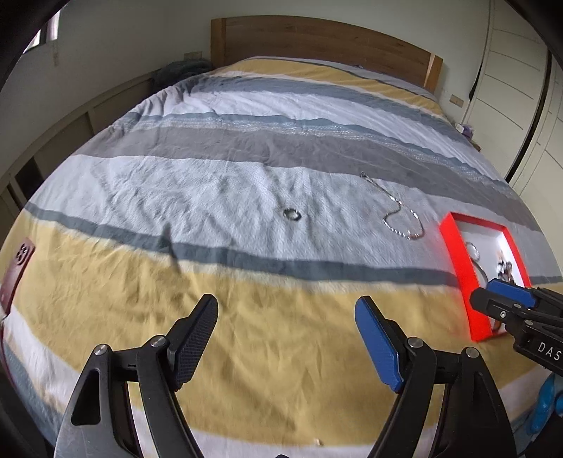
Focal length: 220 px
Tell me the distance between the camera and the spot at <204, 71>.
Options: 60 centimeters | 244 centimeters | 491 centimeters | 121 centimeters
121 centimeters
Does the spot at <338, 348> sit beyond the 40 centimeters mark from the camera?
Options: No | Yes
No
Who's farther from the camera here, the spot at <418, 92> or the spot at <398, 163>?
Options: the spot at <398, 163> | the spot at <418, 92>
the spot at <418, 92>
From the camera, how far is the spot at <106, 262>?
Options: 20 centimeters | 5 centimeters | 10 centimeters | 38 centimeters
20 centimeters
